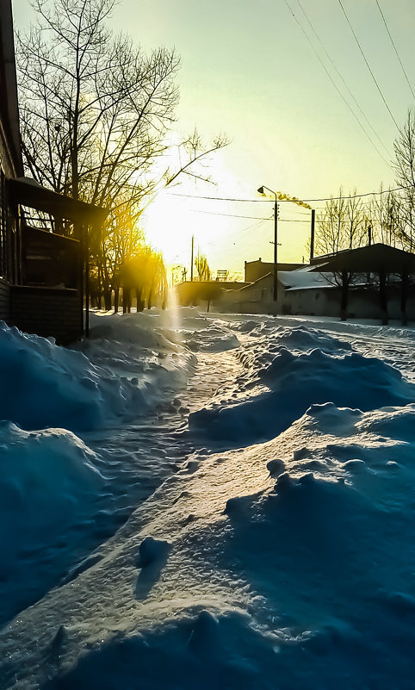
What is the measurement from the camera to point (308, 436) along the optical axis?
3.29 m

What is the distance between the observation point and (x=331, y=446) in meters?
2.71

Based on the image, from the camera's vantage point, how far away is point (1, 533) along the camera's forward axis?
2.33 metres

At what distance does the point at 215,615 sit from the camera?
1462 mm

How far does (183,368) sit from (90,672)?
267 inches

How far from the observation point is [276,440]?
12.0ft

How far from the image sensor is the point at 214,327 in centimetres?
1800

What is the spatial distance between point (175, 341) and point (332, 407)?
28.5ft

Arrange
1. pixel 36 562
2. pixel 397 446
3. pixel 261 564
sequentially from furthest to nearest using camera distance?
pixel 397 446, pixel 36 562, pixel 261 564

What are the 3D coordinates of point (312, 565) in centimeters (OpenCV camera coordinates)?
(41, 87, 177)

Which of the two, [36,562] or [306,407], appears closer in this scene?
[36,562]

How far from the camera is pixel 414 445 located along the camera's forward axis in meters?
2.69

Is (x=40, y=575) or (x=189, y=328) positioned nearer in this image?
(x=40, y=575)

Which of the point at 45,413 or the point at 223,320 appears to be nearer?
the point at 45,413

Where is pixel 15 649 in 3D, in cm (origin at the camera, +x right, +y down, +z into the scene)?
(-67, 107, 158)

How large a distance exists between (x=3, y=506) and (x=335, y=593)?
177 centimetres

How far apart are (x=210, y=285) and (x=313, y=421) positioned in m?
55.2

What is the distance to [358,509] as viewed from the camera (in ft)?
6.57

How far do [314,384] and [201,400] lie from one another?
150 centimetres

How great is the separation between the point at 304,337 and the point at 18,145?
8138mm

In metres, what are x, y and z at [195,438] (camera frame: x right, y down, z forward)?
(-0.11, 0.86, 4.16)

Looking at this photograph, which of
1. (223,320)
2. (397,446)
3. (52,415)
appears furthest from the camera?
(223,320)

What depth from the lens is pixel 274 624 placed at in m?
1.48
